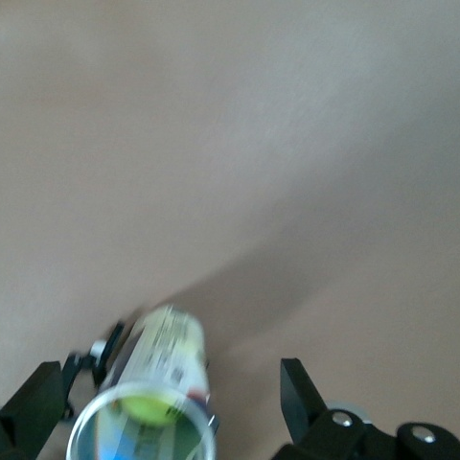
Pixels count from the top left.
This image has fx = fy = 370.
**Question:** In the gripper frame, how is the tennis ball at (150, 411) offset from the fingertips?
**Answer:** Left 0.8 inches, then down 2.9 inches, then forward 3.2 inches.

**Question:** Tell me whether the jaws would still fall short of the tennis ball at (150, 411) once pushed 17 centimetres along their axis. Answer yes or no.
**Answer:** No.

